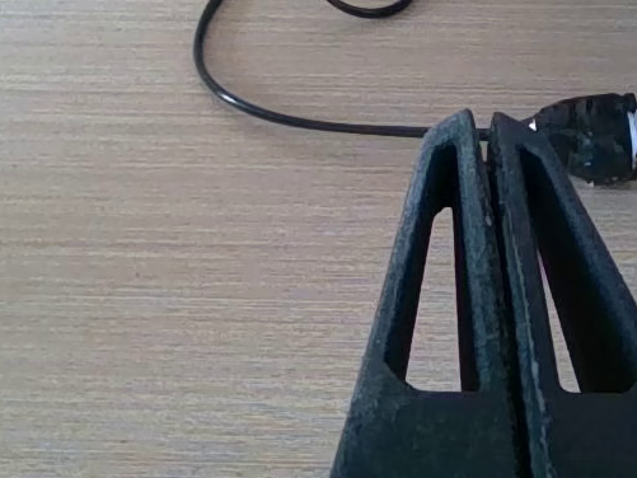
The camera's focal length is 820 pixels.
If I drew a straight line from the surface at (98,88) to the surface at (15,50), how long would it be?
about 44 millimetres
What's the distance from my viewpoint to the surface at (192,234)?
about 281 millimetres
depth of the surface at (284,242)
about 275 millimetres
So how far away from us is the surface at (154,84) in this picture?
about 324 millimetres
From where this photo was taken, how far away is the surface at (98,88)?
about 325 millimetres
